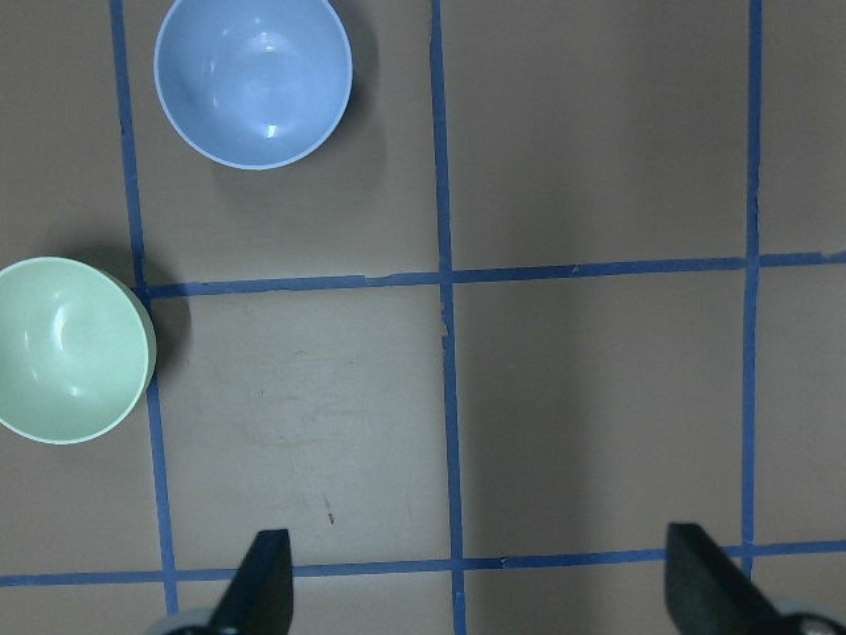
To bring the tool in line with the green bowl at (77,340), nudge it left.
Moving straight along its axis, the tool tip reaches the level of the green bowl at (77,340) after 32.5 centimetres.
